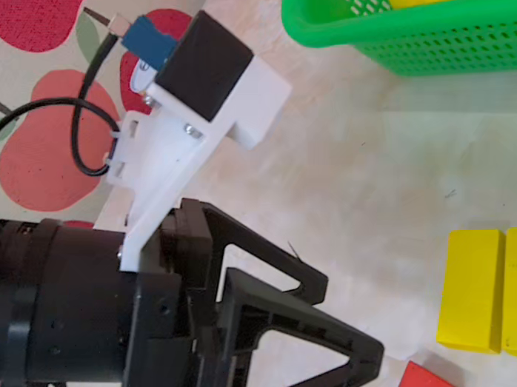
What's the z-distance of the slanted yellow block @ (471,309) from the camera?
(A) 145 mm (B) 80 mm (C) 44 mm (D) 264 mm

(D) 264 mm

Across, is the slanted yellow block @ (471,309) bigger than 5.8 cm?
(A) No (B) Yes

(A) No

